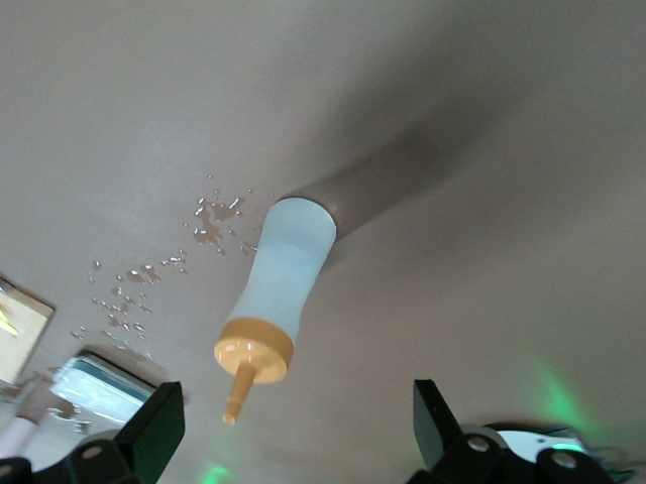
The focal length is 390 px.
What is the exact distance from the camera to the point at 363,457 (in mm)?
720

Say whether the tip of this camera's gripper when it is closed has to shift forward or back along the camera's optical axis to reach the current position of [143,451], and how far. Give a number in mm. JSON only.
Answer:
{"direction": "back", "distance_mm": 47}

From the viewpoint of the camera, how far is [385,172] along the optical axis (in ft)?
1.099

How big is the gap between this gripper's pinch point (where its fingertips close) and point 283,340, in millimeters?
104

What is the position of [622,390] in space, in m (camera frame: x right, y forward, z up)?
(0.354, 0.461, -0.175)

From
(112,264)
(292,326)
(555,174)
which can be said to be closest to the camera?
(292,326)

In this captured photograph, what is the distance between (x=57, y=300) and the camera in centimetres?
56.6

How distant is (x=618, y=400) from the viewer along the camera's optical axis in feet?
1.557

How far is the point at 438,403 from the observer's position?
12.7cm

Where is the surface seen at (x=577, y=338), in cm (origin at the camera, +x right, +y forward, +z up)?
(27.3, 41.9, -10.3)

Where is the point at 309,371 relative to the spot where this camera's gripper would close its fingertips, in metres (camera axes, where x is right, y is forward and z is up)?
(-0.012, 0.399, -0.125)

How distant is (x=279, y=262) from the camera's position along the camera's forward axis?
1.025ft

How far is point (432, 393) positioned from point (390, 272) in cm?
27.7

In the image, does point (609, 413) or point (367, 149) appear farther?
point (609, 413)

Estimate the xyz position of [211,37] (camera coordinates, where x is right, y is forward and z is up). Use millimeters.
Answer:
(-85, 288, 153)

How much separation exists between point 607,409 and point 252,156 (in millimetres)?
531

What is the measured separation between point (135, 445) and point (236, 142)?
274 mm

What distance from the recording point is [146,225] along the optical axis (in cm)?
43.0

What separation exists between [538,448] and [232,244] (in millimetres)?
486

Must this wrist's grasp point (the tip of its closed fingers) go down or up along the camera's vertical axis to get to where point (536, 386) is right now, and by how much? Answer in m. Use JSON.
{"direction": "down", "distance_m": 0.121}

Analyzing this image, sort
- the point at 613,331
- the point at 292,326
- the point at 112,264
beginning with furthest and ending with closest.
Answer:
the point at 112,264
the point at 613,331
the point at 292,326

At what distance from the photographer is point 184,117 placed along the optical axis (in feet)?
1.100

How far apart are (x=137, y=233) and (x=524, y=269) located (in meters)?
0.411

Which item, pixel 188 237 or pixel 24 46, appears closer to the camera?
pixel 24 46

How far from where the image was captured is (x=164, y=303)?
0.518 m

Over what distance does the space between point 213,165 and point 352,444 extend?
565 mm

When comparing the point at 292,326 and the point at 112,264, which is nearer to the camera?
the point at 292,326
